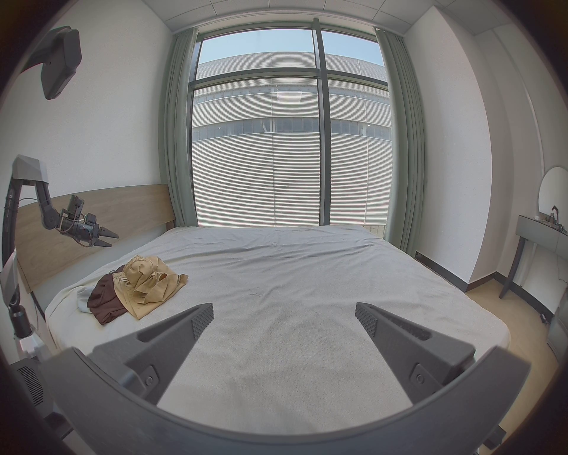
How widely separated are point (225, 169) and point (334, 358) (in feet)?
5.49

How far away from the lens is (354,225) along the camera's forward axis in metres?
1.45

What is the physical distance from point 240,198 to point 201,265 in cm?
96.5

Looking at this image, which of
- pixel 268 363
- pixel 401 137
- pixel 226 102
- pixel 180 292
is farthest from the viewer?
pixel 226 102

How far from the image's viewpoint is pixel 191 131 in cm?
136.3

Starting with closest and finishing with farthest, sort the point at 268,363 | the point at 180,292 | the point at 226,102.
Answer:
the point at 268,363 < the point at 180,292 < the point at 226,102

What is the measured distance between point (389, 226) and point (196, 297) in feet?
5.63

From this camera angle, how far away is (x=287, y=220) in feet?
5.38

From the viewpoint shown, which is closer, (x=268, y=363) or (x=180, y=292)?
(x=268, y=363)

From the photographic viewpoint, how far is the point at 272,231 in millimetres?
1335

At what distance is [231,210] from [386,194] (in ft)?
5.59

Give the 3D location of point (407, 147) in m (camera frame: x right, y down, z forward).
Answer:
(1.256, -0.815, 1.174)

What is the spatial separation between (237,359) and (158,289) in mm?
402

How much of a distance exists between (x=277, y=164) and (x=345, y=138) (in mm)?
736

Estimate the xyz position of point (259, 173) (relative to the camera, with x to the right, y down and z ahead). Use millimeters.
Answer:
(-245, -550, 1510)

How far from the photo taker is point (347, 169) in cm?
141.5

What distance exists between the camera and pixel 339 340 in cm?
33.3

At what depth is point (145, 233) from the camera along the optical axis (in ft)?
3.55

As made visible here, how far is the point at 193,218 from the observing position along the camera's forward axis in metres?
1.49

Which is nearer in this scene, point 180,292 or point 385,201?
point 180,292

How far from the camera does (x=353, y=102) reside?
49.03 inches

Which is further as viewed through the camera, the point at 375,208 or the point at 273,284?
the point at 375,208

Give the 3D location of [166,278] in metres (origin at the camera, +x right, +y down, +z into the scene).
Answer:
(-0.457, 0.198, 0.496)
